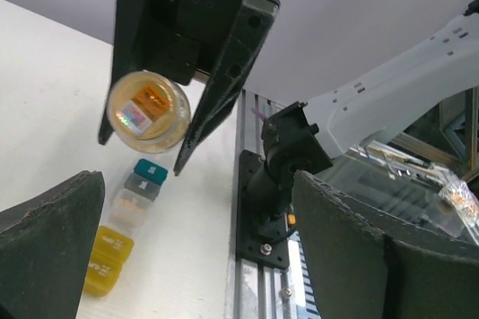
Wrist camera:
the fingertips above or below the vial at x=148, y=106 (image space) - Below.
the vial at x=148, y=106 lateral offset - 2.7 centimeters left.
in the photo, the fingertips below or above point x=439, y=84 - Below.
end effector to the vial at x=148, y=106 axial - 5.3 centimeters.
